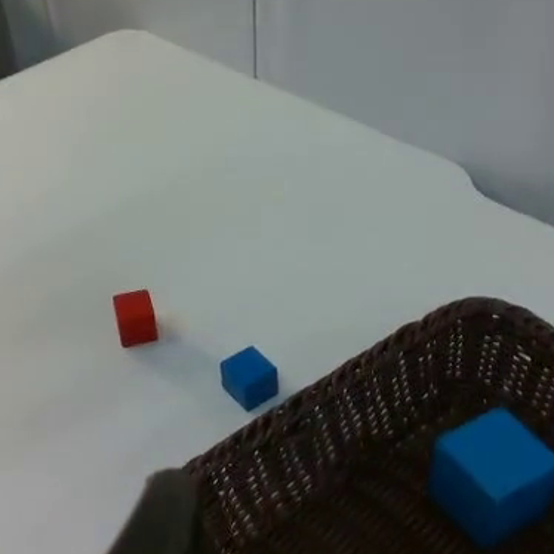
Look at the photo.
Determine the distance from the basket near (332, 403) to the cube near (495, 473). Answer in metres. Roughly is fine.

roughly 0.10 m

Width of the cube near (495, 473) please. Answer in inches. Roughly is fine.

Probably around 3 in.

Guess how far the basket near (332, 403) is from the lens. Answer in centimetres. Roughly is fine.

Close to 56 cm.

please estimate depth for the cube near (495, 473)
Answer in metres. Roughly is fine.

About 0.51 m from the camera.

